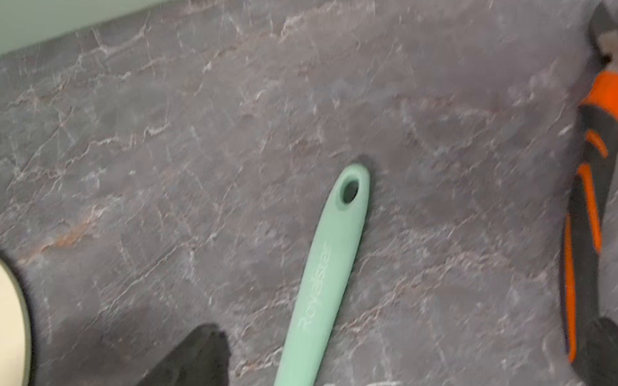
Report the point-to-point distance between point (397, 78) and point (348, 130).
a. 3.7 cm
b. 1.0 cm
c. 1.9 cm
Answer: a. 3.7 cm
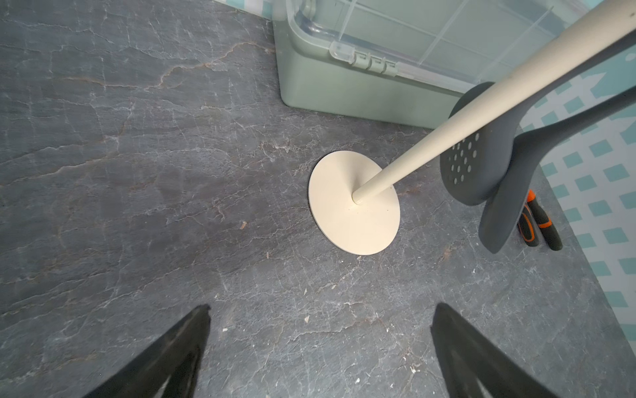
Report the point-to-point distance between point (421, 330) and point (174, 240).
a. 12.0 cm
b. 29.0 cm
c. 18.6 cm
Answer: b. 29.0 cm
